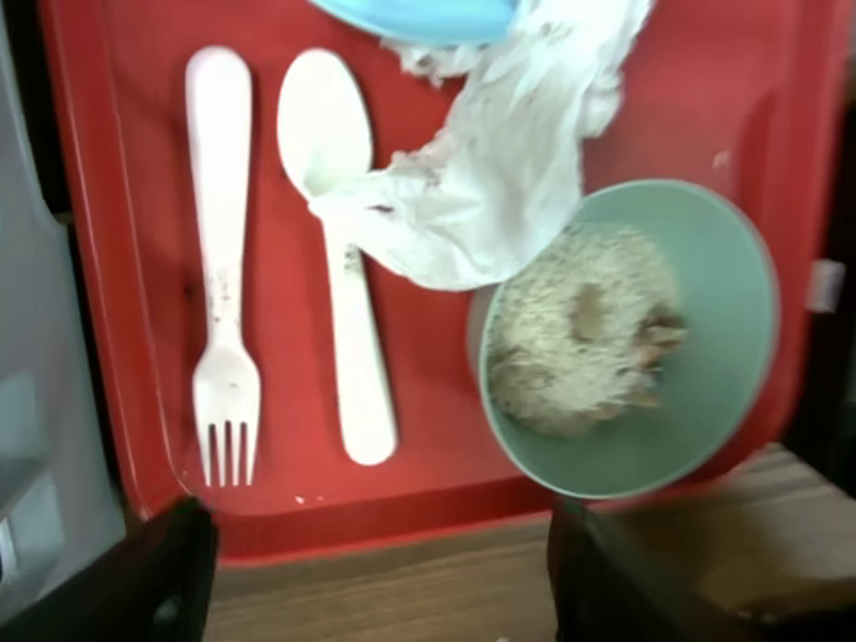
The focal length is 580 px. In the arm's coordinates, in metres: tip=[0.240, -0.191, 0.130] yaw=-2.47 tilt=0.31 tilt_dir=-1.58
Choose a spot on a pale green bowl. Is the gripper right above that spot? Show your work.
Pale green bowl: at (703, 284)
Where the gripper would land: (309, 332)
Gap right in the image ≈ 0.156 m
Gap up in the image ≈ 0.020 m
Image right, in the arm's axes = (cos(yaw), sin(yaw)) = (cos(-2.47), sin(-2.47)) = (-0.783, -0.622)
Image up, in the arm's axes = (-sin(yaw), cos(yaw)) = (0.622, -0.783)
Move = gap right × image right + gap up × image up = 0.156 × (-0.783, -0.622) + 0.020 × (0.622, -0.783) = (-0.110, -0.113) m
Goal = tip + move = (0.240, -0.191) + (-0.110, -0.113) = (0.130, -0.304) m
Distance to move = √((-0.110)² + (-0.113)²) = 0.158 m
Lined up (within 0.02 m)? 0.158 ≥ 0.02, so no
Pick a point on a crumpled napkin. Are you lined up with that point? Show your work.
Crumpled napkin: at (498, 152)
Where the gripper would land: (309, 332)
Gap right in the image ≈ 0.051 m
Gap up in the image ≈ 0.066 m
Image right, in the arm's axes = (cos(yaw), sin(yaw)) = (cos(-2.47), sin(-2.47)) = (-0.783, -0.622)
Image up, in the arm's axes = (-sin(yaw), cos(yaw)) = (0.622, -0.783)
Move = gap right × image right + gap up × image up = 0.051 × (-0.783, -0.622) + 0.066 × (0.622, -0.783) = (0.001, -0.083) m
Goal = tip + move = (0.240, -0.191) + (0.001, -0.083) = (0.241, -0.274) m
Distance to move = √(0.001² + (-0.083)²) = 0.083 m
Lined up (within 0.02 m)? 0.083 ≥ 0.02, so no
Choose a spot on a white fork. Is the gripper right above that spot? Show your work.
White fork: at (220, 268)
Where the gripper would land: (309, 332)
Gap right in the image ≈ -0.032 m
Gap up in the image ≈ 0.027 m
Image right, in the arm's axes = (cos(yaw), sin(yaw)) = (cos(-2.47), sin(-2.47)) = (-0.783, -0.622)
Image up, in the arm's axes = (-sin(yaw), cos(yaw)) = (0.622, -0.783)
Move = gap right × image right + gap up × image up = -0.032 × (-0.783, -0.622) + 0.027 × (0.622, -0.783) = (0.042, -0.001) m
Goal = tip + move = (0.240, -0.191) + (0.042, -0.001) = (0.282, -0.192) m
Distance to move = √(0.042² + (-0.001)²) = 0.042 m
Lined up (within 0.02 m)? 0.042 ≥ 0.02, so no
